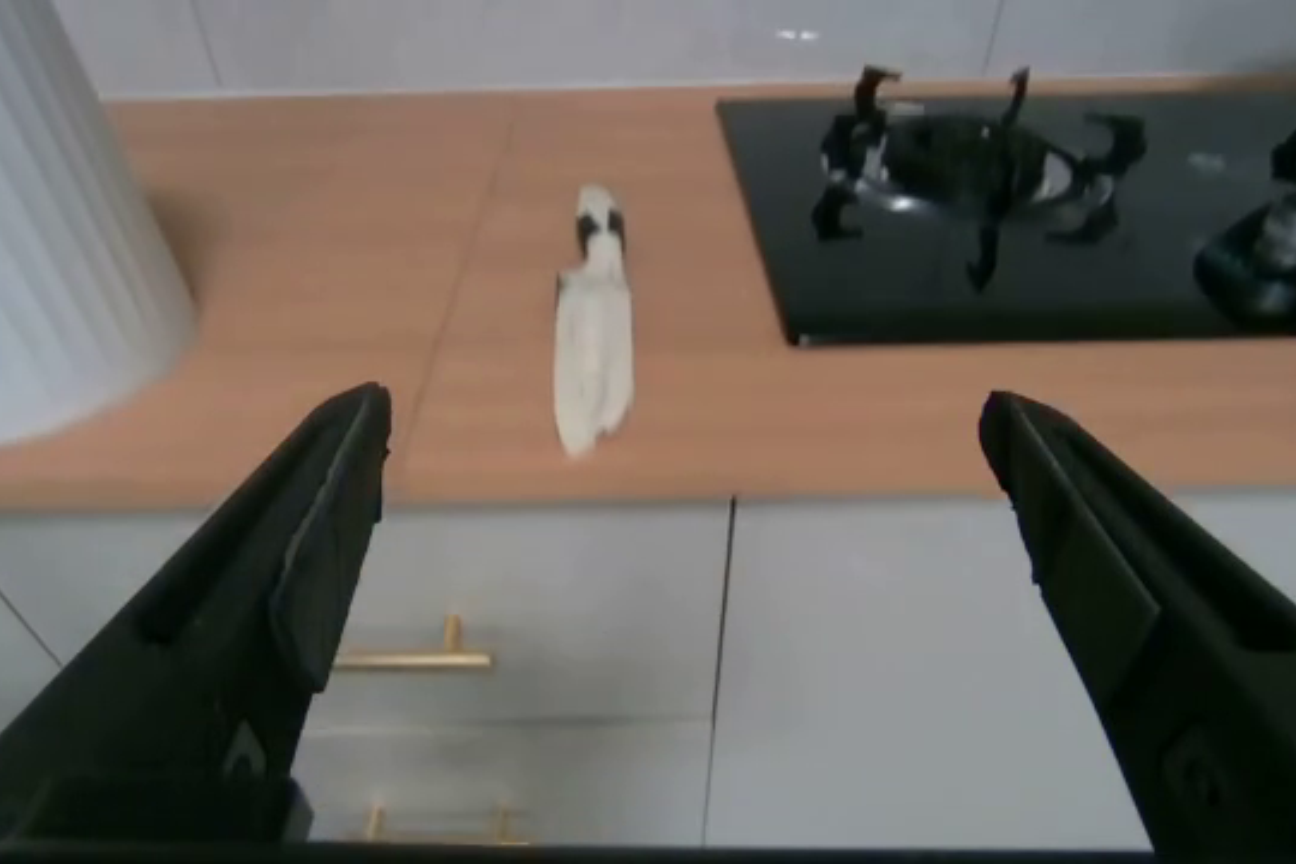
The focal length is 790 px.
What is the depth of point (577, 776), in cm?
62.7
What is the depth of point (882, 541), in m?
0.430
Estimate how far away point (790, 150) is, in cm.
61.0
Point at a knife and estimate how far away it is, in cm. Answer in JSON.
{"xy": [594, 358], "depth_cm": 39.2}
